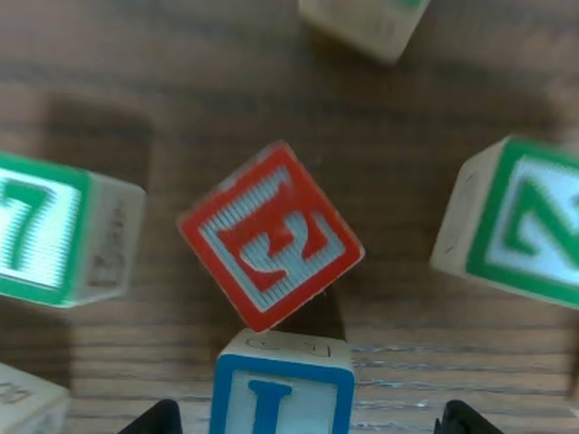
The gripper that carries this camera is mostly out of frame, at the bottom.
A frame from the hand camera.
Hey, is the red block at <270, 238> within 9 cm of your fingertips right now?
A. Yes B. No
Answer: A
